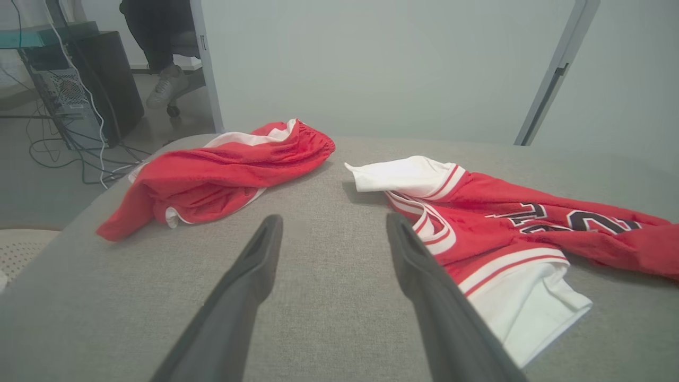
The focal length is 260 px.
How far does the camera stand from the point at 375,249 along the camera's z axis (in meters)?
0.274

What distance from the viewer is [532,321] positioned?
222mm

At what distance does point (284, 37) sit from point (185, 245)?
639 millimetres

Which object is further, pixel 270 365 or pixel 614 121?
pixel 614 121

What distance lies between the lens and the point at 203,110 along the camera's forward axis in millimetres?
1821

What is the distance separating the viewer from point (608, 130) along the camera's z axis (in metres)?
0.829

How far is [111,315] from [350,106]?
73.5cm

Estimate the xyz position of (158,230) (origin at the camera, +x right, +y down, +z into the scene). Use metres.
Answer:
(-0.200, 0.030, 0.285)

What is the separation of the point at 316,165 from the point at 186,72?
6.006 ft

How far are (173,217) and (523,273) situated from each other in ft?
1.165

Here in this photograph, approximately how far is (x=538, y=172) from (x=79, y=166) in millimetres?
1673

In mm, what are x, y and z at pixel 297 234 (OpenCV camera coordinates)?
(-44, 34, 285)

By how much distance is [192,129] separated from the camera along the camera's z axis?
160.4 cm

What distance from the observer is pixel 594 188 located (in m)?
0.395

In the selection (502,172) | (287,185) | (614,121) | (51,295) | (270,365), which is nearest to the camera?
(270,365)

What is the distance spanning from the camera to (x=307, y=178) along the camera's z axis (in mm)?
371

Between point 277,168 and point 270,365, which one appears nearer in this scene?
point 270,365

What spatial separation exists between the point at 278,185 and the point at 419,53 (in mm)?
602

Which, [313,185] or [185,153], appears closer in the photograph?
[185,153]

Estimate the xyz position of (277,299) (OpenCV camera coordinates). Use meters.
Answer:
(-0.054, 0.085, 0.230)

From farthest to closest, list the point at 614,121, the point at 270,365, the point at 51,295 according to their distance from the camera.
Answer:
the point at 614,121 > the point at 51,295 > the point at 270,365

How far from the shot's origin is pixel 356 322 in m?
0.220

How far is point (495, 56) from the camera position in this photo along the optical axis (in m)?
0.703
